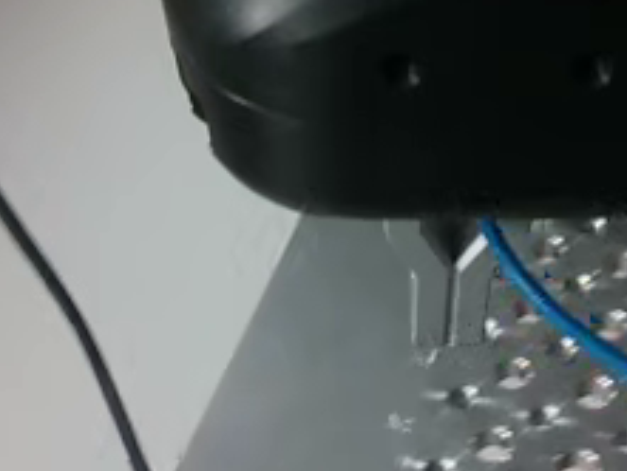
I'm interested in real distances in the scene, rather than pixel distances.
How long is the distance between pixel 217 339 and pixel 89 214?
6.8cm

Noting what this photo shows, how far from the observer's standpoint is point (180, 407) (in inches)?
8.98

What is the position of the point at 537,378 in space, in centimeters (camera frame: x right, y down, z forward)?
(5.5, 3.5, 20.7)

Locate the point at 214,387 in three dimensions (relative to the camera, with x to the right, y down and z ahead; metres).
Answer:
(-0.026, 0.040, 0.229)

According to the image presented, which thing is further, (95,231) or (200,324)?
(95,231)

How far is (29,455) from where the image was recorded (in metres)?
0.229

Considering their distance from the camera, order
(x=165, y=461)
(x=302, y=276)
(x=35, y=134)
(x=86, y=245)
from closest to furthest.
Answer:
(x=165, y=461) < (x=302, y=276) < (x=86, y=245) < (x=35, y=134)

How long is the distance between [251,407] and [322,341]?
0.082 feet

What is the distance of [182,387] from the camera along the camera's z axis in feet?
0.759

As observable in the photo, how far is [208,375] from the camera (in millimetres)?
232

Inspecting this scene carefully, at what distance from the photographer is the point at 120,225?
27.1cm

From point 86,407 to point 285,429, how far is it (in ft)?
0.191

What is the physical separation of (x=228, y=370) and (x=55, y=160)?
11.1 cm

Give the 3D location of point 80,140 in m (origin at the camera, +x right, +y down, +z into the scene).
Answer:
(-0.078, -0.032, 0.300)

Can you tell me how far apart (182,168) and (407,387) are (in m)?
0.112

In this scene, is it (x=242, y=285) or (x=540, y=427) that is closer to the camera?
(x=540, y=427)

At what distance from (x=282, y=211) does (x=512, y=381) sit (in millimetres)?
90

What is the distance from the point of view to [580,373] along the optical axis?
0.674 feet

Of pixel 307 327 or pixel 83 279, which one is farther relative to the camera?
pixel 83 279

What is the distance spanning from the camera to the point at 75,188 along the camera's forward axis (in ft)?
0.934

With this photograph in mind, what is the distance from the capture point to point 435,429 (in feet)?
0.669

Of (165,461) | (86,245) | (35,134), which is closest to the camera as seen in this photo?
(165,461)

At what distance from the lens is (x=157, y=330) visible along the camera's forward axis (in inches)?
9.60
